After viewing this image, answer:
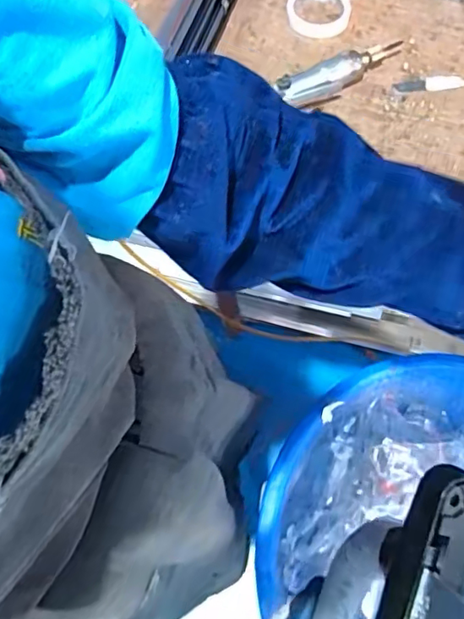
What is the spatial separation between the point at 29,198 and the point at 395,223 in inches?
7.32

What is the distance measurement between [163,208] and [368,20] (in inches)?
26.12

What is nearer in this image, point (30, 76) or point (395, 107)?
point (30, 76)

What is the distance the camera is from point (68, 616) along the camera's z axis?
0.418 metres

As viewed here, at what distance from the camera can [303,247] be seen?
0.298 metres

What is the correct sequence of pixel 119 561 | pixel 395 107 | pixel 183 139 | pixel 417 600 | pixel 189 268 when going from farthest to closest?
pixel 395 107 > pixel 119 561 > pixel 189 268 > pixel 183 139 > pixel 417 600

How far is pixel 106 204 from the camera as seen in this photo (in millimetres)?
261

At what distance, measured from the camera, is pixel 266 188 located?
27.9cm

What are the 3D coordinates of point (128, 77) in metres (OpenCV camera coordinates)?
(-0.043, -0.098, 0.215)

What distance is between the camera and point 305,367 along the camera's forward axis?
1.324 metres

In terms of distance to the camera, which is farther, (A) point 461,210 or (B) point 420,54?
(B) point 420,54

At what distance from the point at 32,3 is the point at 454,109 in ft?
2.095

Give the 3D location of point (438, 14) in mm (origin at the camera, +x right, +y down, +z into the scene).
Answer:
(316, -455, 713)

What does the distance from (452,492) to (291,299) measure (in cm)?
104.6

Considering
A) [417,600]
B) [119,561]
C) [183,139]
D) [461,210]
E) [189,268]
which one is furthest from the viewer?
[119,561]

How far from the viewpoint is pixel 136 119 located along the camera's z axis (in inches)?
8.58

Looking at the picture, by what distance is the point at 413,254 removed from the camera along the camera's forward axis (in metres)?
0.285

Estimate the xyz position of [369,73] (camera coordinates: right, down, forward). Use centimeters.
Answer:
(19.7, -34.0, 68.8)

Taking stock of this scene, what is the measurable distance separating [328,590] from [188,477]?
0.765 ft

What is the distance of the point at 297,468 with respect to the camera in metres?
0.825

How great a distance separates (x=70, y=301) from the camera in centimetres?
18.3

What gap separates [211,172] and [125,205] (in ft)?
0.149

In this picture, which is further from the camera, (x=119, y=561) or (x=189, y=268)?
(x=119, y=561)
